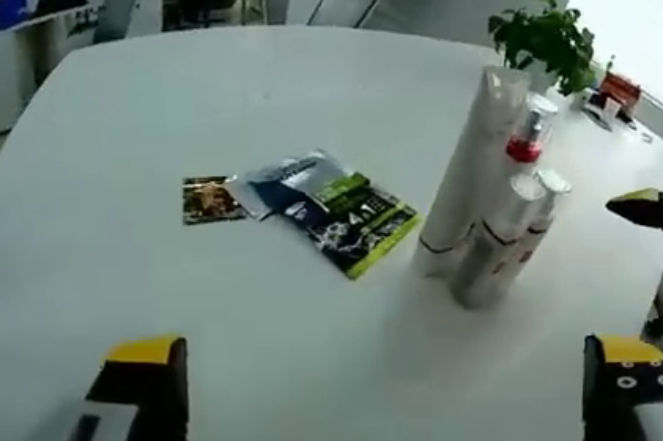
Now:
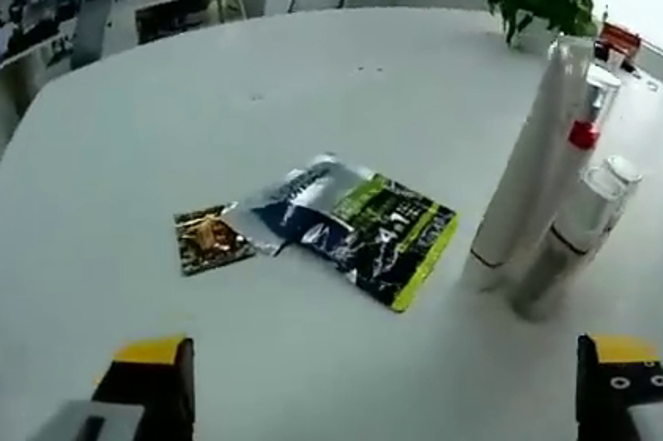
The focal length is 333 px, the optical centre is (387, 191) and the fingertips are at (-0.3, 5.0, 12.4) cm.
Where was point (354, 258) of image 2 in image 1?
[325, 233]
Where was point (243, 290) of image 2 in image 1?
[231, 242]
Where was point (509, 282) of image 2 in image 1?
[450, 269]
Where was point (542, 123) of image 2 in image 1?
[475, 135]
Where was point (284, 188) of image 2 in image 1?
[278, 170]
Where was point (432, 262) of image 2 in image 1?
[389, 245]
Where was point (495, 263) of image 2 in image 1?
[438, 250]
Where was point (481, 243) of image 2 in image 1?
[427, 231]
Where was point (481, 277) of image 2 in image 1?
[427, 263]
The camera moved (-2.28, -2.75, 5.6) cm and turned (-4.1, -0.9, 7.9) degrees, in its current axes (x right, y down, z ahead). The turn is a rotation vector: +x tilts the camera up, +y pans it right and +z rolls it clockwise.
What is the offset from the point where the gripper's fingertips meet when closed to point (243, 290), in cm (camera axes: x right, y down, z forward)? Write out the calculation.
Same point in image 1: (231, 242)
Lens distortion: large, but it has little effect on this depth
With the camera's turn undone = (231, 242) rotated by (4.1, 0.9, -7.9) degrees = (246, 238)
Shift in y = 238 - 290 = -52 px
Pixels from centre = 238 - 191 = 47 px
Depth = (focal length * move down - pixels from centre * move ahead) / shift = (333 * (-2.75) - 47 * 5.6) / (-52) = (-915.75 - 263.2) / (-52) = -1178.95 / (-52) = 22.7 cm
Right of the camera ~ -10.9 cm
Down from the camera ~ 7.5 cm
From the fingertips = (right, down, depth) - fingertips = (-10.9, 7.5, 22.7) - (-0.3, 5.0, 12.4) = (-10.6, 2.5, 10.3) cm
Between the fingers? no
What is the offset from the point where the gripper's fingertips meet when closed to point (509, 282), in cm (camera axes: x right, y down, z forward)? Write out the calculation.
Same point in image 1: (450, 269)
Lens distortion: too large to triangulate
Depth ~ 24.3 cm
Right of the camera ~ 9.6 cm
Down from the camera ~ 7.2 cm
From the fingertips = (right, down, depth) - fingertips = (9.6, 7.2, 24.3) - (-0.3, 5.0, 12.4) = (9.9, 2.2, 11.9) cm
Between the fingers? no
